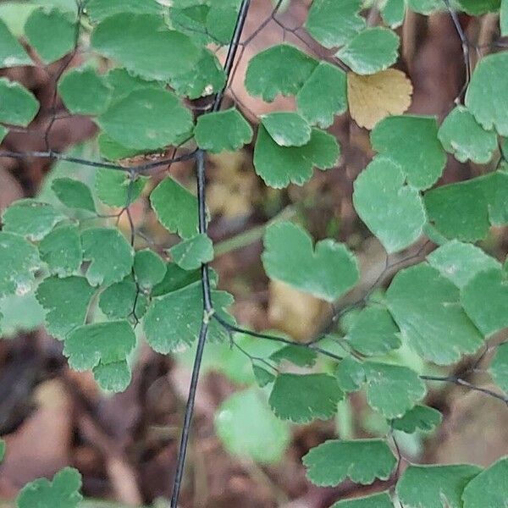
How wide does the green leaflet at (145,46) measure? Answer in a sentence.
For the green leaflet at (145,46), the width is 0.009 m.
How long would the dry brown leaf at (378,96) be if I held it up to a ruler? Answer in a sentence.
The estimated length of the dry brown leaf at (378,96) is 0.011 m.
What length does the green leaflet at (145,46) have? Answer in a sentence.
The physical length of the green leaflet at (145,46) comes to roughly 0.015 m.
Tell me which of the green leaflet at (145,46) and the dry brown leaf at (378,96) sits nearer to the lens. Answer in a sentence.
From the camera's viewpoint, the closer of the green leaflet at (145,46) and the dry brown leaf at (378,96) is the green leaflet.
